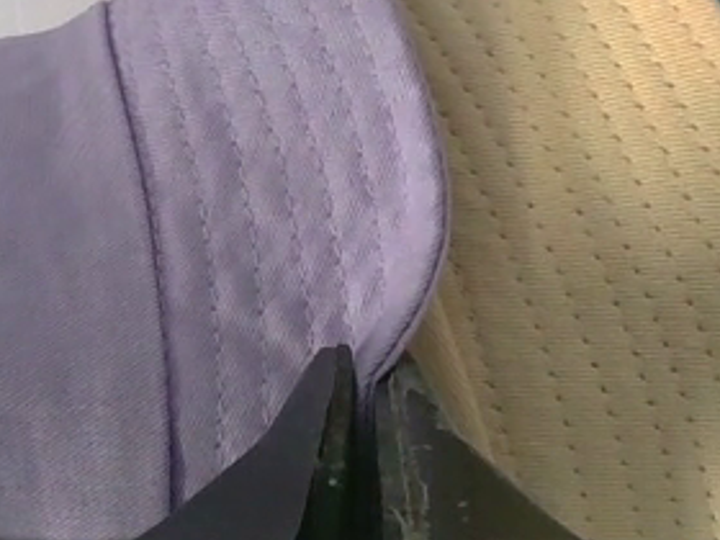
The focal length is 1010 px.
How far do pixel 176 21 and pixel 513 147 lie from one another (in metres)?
0.064

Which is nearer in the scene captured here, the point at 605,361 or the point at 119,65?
the point at 605,361

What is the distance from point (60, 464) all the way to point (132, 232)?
38 millimetres

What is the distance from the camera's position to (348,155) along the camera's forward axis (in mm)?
148

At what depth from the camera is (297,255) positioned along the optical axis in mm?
151

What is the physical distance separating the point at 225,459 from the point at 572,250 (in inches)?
2.34

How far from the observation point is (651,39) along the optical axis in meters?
0.144

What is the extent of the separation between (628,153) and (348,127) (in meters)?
0.041

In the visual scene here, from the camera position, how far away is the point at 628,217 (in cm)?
14.5

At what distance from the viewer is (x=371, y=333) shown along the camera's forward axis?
140 millimetres

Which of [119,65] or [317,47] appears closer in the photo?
[317,47]

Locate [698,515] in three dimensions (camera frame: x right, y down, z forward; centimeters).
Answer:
(4.7, 3.4, 14.0)

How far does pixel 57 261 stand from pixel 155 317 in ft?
0.070

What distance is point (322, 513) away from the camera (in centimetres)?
8.6

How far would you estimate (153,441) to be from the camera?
154 mm

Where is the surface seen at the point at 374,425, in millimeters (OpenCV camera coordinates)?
(2, 18, 117)

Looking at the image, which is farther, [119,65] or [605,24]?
[119,65]

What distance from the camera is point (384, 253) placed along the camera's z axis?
0.142m

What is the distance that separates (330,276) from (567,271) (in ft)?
0.113

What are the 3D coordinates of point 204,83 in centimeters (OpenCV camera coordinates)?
(-2.6, -3.1, 16.6)

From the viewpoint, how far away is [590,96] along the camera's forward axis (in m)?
0.148
